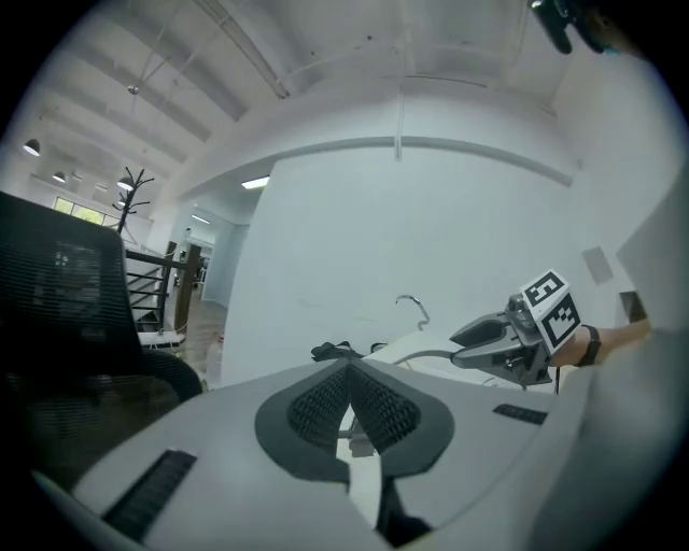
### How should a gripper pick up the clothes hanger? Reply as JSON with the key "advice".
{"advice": "Close the jaws gently around the neck of the metal hook, then lift it slowly so it does not swing or snag."}

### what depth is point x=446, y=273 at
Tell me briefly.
70.5 cm from the camera.

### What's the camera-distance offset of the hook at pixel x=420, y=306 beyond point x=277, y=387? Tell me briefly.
About 65.5 cm.

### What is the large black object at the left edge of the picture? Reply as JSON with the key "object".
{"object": "office chair"}

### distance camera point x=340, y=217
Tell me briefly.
It's 91.4 cm away.

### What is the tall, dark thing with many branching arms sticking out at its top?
It looks like a coat stand.

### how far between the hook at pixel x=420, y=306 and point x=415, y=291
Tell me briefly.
Approximately 7.5 cm.

